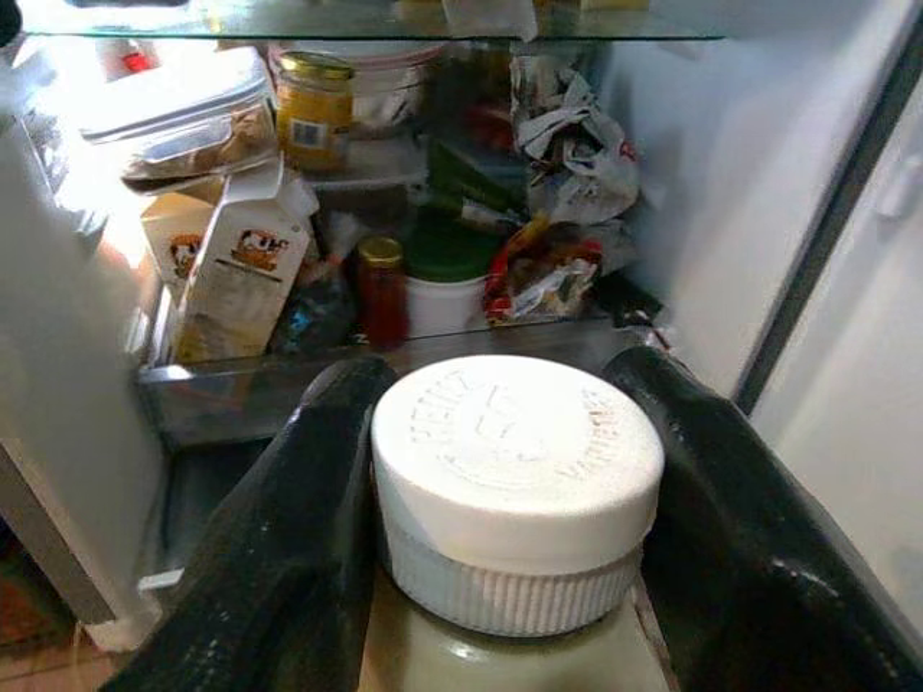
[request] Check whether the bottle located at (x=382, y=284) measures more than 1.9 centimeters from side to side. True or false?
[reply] true
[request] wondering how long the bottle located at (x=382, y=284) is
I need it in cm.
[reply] close to 10.3 centimeters
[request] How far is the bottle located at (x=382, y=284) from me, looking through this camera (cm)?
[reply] It's about 51.1 centimeters away.
